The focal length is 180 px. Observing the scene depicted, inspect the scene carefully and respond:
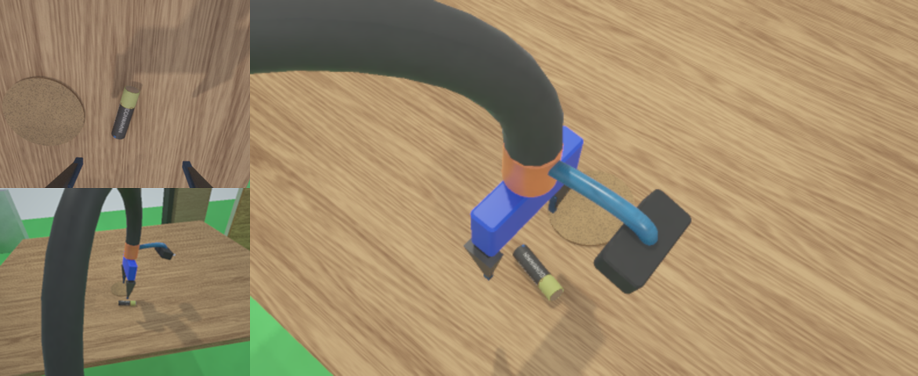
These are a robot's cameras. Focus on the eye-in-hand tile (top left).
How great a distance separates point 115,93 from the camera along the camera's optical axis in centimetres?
21.9

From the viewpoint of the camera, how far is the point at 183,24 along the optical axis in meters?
0.183

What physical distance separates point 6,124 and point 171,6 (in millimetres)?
237

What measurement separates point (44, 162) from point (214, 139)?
23.7 centimetres

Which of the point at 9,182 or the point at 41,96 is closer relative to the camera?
the point at 41,96

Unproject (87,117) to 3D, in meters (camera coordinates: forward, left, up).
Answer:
(0.234, 0.046, -0.029)

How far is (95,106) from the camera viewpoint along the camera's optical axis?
227 mm

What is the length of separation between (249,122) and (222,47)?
113mm

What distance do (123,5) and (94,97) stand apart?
10.7cm

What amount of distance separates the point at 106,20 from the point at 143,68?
0.213 ft

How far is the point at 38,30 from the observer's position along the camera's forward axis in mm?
187

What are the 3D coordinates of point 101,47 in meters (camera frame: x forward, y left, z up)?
(0.195, 0.025, 0.049)

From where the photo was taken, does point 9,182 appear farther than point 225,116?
Yes

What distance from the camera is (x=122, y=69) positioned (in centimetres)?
20.5

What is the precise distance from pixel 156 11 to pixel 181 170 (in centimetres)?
22.5

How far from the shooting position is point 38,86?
21.1cm

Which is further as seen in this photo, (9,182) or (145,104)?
(9,182)

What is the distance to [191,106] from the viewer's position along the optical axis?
227 mm

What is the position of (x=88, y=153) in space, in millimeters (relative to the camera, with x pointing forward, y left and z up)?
(260, 50, -82)

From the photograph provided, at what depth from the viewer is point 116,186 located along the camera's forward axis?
289 millimetres

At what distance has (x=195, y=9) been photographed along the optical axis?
176mm
